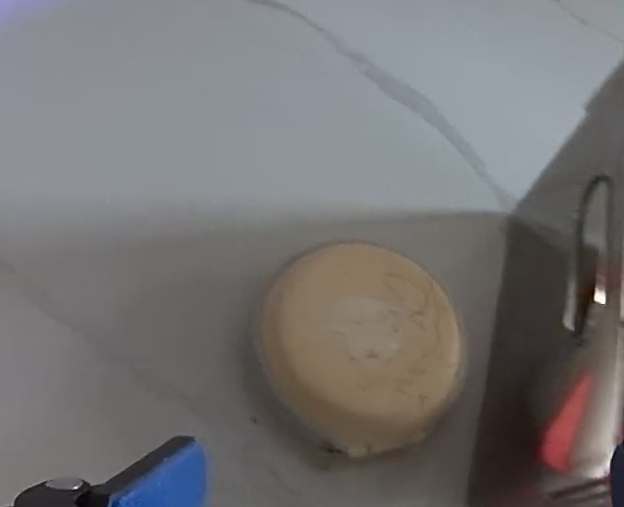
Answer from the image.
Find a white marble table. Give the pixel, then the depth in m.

column 52, row 184, 0.35 m

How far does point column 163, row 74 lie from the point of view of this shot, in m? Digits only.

0.39

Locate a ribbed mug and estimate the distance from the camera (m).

Not in the image

